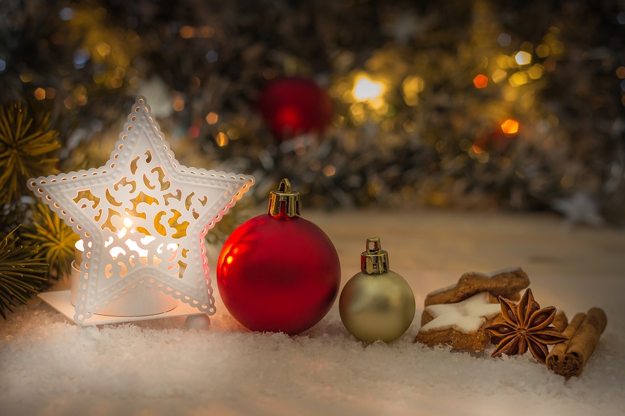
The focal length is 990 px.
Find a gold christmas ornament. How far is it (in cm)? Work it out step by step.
Pixel: (376, 298)
Edges: (372, 238), (379, 338)
Size in the image = √((379 - 372)² + (338 - 238)²) = 100 px
Actual size ≈ 4.7 cm
Depth = focal length × actual size / size in the image = 990 × 4.7 / 100 = 46.5 cm
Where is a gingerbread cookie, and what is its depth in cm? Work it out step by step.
Pixel: (482, 284)
Edges: (426, 297), (528, 277)
Size in the image = √((528 - 426)² + (297 - 277)²) = 104 px
Actual size ≈ 5.1 cm
Depth = focal length × actual size / size in the image = 990 × 5.1 / 104 = 48.5 cm
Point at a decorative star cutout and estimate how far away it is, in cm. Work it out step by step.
Pixel: (141, 217)
Edges: (141, 283), (143, 98)
Size in the image = √((143 - 141)² + (283 - 98)²) = 185 px
Actual size ≈ 8.9 cm
Depth = focal length × actual size / size in the image = 990 × 8.9 / 185 = 47.6 cm
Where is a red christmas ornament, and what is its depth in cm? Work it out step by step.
Pixel: (279, 268)
Edges: (274, 331), (286, 179)
Size in the image = √((286 - 274)² + (331 - 179)²) = 152 px
Actual size ≈ 7.1 cm
Depth = focal length × actual size / size in the image = 990 × 7.1 / 152 = 46.2 cm
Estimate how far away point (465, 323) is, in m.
0.456
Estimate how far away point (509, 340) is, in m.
0.448
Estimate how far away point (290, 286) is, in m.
0.454
